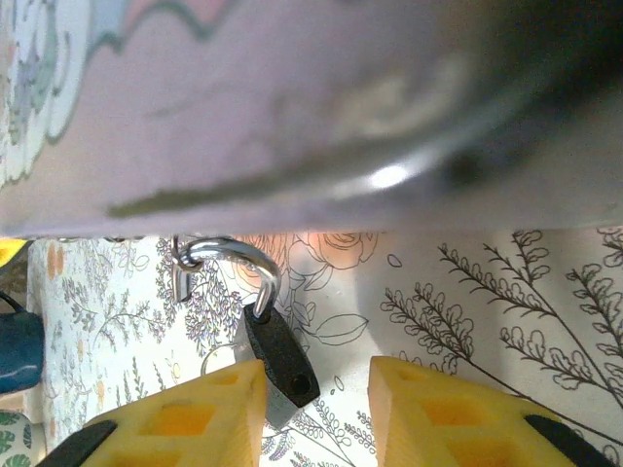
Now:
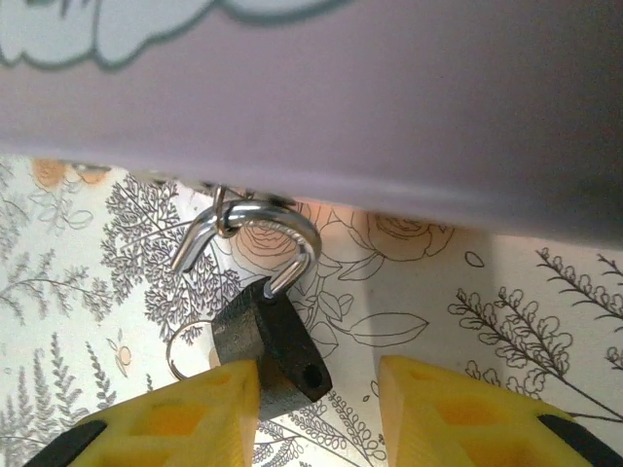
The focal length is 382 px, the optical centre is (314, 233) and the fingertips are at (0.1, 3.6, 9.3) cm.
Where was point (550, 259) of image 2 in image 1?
[448, 253]
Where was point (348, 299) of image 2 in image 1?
[312, 306]
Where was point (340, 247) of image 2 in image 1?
[302, 262]
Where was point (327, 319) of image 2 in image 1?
[300, 325]
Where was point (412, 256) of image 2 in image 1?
[351, 263]
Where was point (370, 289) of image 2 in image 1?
[326, 296]
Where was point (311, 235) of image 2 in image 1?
[265, 263]
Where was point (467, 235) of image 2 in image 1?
[387, 240]
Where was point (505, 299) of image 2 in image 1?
[420, 293]
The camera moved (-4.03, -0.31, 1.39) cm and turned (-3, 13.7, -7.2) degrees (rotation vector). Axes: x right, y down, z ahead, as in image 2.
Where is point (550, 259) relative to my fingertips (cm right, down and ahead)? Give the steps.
Same point in image 1: (448, 253)
Lens distortion: small
Corrected for the turn = (448, 253) rotated by (3, -13.7, 7.2) degrees = (350, 243)
Parallax in x = 350 − 550 = -200 px
Pixels from centre = 350 − 314 = 36 px
Depth = (focal length × move right − pixels from centre × move ahead) ÷ parallax = (382 × (-4.03) − 36 × 1.39) ÷ (-200) = (-1539.46 − 50.04) ÷ (-200) = -1589.5 ÷ (-200) = 7.9 cm
Right of the camera = (x − centre x) × depth ÷ focal length = (550 − 314) × 7.9 ÷ 382 = 4.9 cm
Down from the camera = (y − centre y) × depth ÷ focal length = (259 − 233) × 7.9 ÷ 382 = 0.5 cm
From the fingertips = (right, down, depth) − fingertips = (4.9, 0.5, 7.9) − (0.1, 3.6, 9.3) = (4.8, -3.1, -1.4) cm
If I closed now, would that point be between the fingertips? no
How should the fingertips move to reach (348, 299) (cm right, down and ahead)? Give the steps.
Same point in image 1: (312, 306)
Lens distortion: small
Corrected for the turn = (312, 306) rotated by (3, -13.7, 7.2) degrees = (211, 281)
Parallax in x = 211 − 348 = -137 px
Pixels from centre = 211 − 314 = -103 px
Depth = (focal length × move right − pixels from centre × move ahead) ÷ parallax = (382 × (-4.03) − (-103) × 1.39) ÷ (-137) = (-1539.46 − (-143.17)) ÷ (-137) = -1396.29 ÷ (-137) = 10.2 cm
Right of the camera = (x − centre x) × depth ÷ focal length = (348 − 314) × 10.2 ÷ 382 = 0.9 cm
Down from the camera = (y − centre y) × depth ÷ focal length = (299 − 233) × 10.2 ÷ 382 = 1.8 cm
From the fingertips = (right, down, depth) − fingertips = (0.9, 1.8, 10.2) − (0.1, 3.6, 9.3) = (0.8, -1.8, 0.9) cm
If I closed now, would that point be between the fingertips? no
